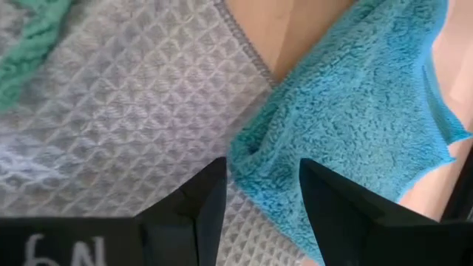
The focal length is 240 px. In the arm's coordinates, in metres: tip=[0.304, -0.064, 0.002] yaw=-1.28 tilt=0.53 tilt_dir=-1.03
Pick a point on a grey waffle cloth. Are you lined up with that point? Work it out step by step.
Grey waffle cloth: at (126, 111)
Where the gripper would land: (257, 172)
Offset right in the picture: about -0.051 m
Offset up in the picture: about 0.031 m
Picture right, in the arm's axes = (cos(yaw), sin(yaw)) = (cos(-1.28), sin(-1.28)) = (0.287, -0.958)
Picture up, in the arm's axes = (-sin(yaw), cos(yaw)) = (0.958, 0.287)
Move = offset right * picture right + offset up * picture up = -0.051 * (0.287, -0.958) + 0.031 * (0.958, 0.287) = (0.015, 0.058) m
New position = tip + move = (0.304, -0.064) + (0.015, 0.058) = (0.319, -0.006) m
Distance to move = sqrt(0.015^2 + 0.058^2) = 0.060 m
Lined up (within 0.02 m)? 0.060 >= 0.02, so no
